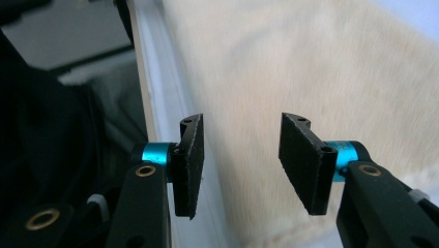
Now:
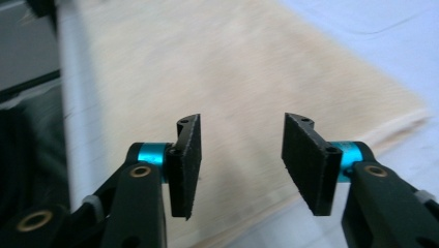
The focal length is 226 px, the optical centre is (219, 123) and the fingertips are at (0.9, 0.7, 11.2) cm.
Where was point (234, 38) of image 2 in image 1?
[321, 34]
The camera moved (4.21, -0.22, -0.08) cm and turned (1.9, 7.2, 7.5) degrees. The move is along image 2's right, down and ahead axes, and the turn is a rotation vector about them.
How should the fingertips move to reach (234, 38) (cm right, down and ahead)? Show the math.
In image 1: (321, 34)
Lens distortion: small
With the camera's turn undone = (321, 34) rotated by (-1.9, -7.2, -7.5) degrees = (276, 36)
Disparity in x = 276 − 234 = 42 px
Pixels from centre = 276 − 219 = 57 px
Depth = (focal length × move right − pixels from centre × move ahead) / disparity = (226 × 4.21 − 57 × (-0.08)) / 42 = (951.46 − (-4.56)) / 42 = 956.02 / 42 = 22.8 cm
Right of the camera = (x − centre x) × depth / focal length = (234 − 219) × 22.8 / 226 = 1.5 cm
Down from the camera = (y − centre y) × depth / focal length = (38 − 123) × 22.8 / 226 = -8.6 cm
Offset = (right, down, depth) − fingertips = (1.5, -8.6, 22.8) − (0.9, 0.7, 11.2) = (0.6, -9.3, 11.6) cm
Between the fingers? no
